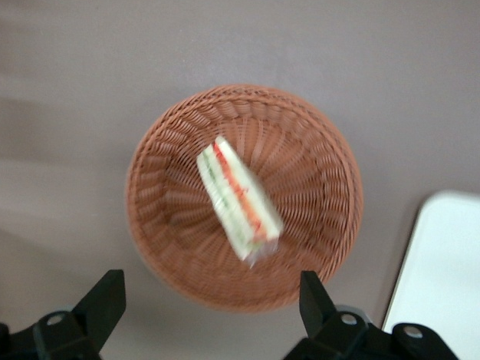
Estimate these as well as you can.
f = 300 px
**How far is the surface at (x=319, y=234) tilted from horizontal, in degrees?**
About 55 deg.

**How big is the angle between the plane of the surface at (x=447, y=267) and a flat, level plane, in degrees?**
About 0 deg.

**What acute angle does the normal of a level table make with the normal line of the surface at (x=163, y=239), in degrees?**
About 57 deg.

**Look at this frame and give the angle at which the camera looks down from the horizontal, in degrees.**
About 78 deg.

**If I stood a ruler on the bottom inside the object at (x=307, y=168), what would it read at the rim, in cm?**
About 5 centimeters.

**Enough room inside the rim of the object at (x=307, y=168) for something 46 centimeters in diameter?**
Nope.

